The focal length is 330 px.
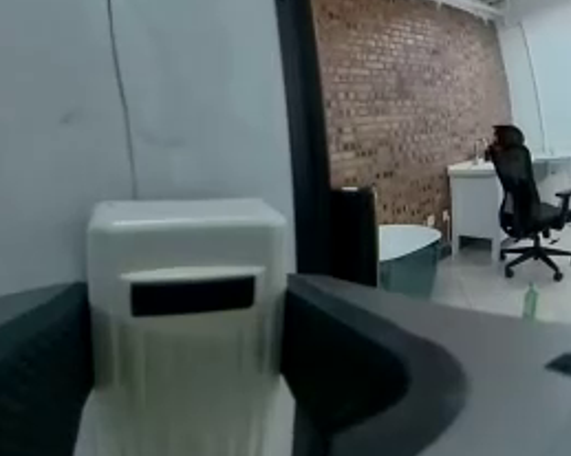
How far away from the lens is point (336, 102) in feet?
7.896

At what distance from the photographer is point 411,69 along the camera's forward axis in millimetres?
2958

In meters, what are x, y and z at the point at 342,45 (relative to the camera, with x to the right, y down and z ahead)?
(0.515, -1.383, 2.398)

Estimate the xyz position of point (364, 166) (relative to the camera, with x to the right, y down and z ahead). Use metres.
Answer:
(0.629, -0.458, 2.666)

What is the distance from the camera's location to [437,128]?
3287 millimetres

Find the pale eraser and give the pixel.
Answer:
[188,322]

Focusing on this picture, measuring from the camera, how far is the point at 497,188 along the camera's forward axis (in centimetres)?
312.2

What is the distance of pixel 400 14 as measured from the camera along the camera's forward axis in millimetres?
2824

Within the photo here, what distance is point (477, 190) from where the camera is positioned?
10.785 ft

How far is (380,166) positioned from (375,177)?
107mm

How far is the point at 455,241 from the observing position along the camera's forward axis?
3.608 meters

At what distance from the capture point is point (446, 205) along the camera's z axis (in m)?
3.509

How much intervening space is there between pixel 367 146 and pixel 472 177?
137.0 cm
